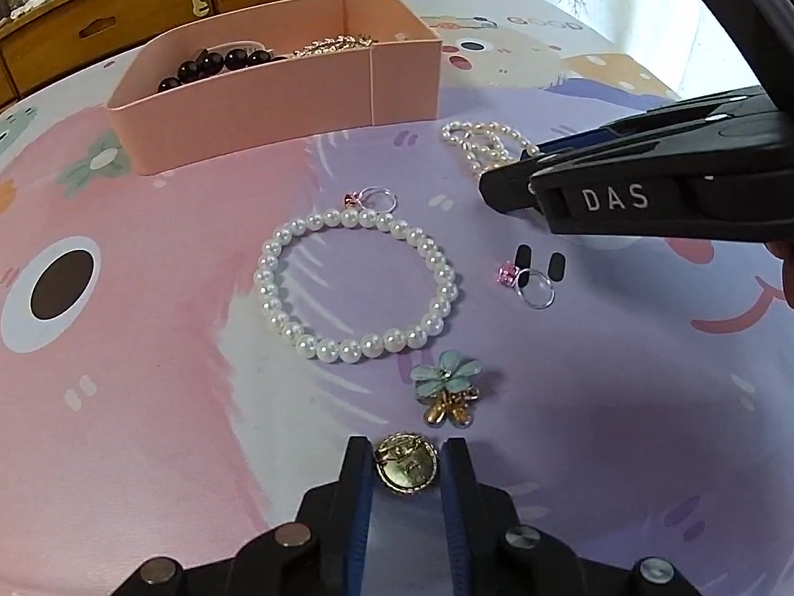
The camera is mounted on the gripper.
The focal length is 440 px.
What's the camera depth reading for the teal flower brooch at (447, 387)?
13.7cm

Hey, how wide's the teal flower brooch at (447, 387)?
2.0cm

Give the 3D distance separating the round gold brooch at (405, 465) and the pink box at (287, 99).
18.0cm

